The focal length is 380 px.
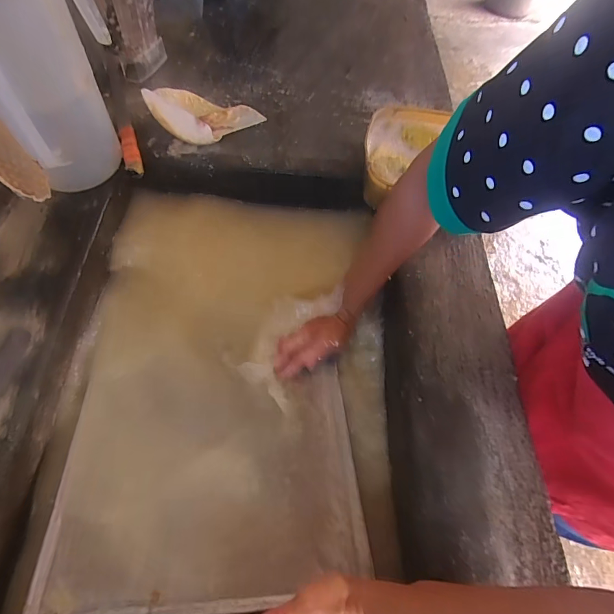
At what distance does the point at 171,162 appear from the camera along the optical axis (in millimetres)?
592

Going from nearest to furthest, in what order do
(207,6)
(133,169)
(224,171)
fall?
(133,169) < (224,171) < (207,6)

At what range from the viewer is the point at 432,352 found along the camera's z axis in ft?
1.601

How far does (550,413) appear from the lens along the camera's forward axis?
52.8 cm

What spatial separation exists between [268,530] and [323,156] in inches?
20.78

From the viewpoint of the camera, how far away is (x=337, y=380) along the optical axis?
535mm

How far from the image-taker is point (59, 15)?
37.8cm

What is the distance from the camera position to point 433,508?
41.7 centimetres

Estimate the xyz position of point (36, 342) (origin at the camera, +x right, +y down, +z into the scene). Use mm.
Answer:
(-328, 41, 444)

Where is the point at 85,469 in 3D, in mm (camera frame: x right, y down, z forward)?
(-252, 182, 434)

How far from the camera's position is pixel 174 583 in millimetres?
391

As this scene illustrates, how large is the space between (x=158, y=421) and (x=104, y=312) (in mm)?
183

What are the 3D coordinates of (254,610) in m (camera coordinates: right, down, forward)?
(-0.052, 0.282, 0.386)

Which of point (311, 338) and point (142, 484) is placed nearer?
point (142, 484)

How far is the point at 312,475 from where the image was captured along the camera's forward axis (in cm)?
47.5

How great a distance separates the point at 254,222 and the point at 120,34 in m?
0.403

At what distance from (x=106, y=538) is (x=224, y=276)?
0.348m

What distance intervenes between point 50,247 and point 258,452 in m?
0.391

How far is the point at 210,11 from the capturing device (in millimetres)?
804

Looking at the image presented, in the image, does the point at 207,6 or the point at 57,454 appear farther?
the point at 207,6

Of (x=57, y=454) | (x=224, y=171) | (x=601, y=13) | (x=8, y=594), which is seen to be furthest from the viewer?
(x=224, y=171)

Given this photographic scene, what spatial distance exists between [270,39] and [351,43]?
17.7cm

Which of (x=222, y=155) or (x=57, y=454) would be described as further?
(x=222, y=155)
